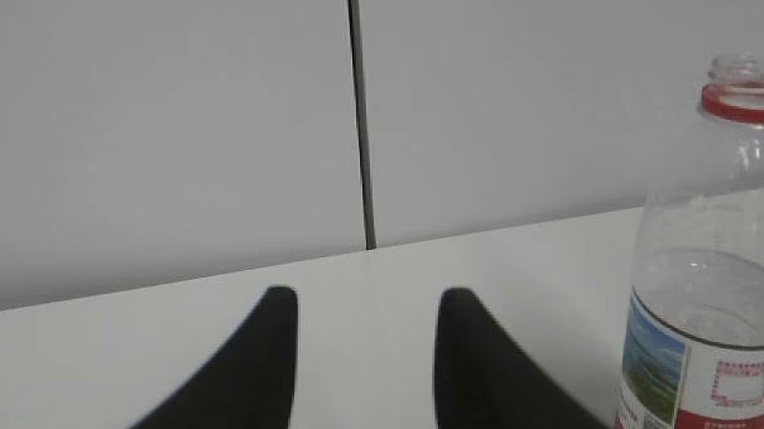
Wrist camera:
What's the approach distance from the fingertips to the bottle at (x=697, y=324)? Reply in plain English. Roughly 9.4cm ahead of the tips.
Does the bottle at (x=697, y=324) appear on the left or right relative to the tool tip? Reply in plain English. Confirmed: right.
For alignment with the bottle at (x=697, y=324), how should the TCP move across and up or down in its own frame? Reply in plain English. It's 12.1cm to the right and 6.6cm down.
